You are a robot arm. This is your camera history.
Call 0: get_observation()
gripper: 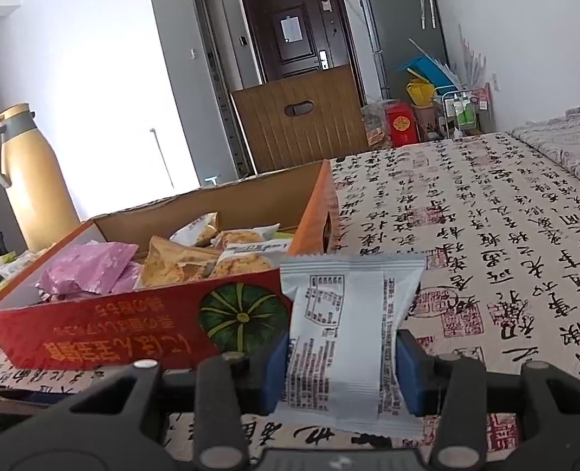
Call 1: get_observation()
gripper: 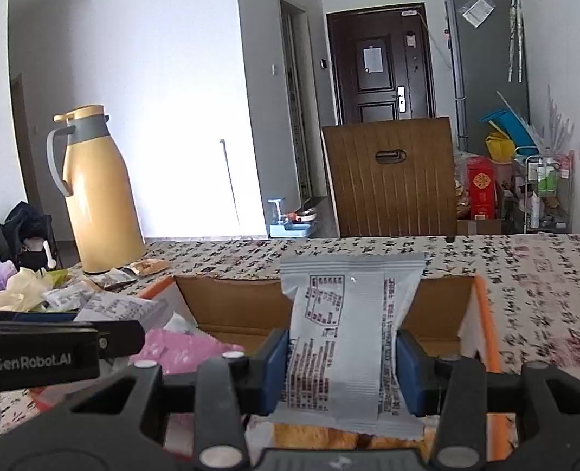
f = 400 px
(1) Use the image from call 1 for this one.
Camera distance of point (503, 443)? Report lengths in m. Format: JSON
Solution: {"answer_m": 0.15}
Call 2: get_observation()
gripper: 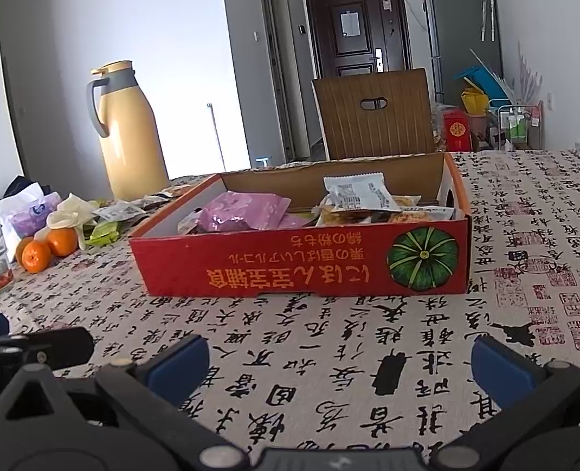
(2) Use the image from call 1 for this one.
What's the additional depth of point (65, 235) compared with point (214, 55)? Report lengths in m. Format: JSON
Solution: {"answer_m": 1.12}
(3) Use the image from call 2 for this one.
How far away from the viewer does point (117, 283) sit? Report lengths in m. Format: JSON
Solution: {"answer_m": 0.46}
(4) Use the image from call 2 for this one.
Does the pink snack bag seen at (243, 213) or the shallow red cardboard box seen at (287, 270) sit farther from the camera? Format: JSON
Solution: {"answer": "pink snack bag"}
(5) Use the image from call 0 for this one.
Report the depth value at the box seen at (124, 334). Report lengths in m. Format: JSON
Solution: {"answer_m": 0.26}
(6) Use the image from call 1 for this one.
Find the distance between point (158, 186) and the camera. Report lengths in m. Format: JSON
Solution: {"answer_m": 3.21}
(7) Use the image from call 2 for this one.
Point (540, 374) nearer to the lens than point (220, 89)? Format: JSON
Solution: {"answer": true}
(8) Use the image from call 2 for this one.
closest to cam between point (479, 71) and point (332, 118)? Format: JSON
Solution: {"answer": "point (332, 118)"}
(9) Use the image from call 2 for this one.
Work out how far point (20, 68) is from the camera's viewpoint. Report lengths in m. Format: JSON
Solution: {"answer_m": 3.29}
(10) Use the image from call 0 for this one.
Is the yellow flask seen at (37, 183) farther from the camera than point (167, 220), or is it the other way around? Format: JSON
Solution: {"answer": "yellow flask seen at (37, 183)"}
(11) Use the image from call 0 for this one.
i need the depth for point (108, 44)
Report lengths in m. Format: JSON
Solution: {"answer_m": 2.61}
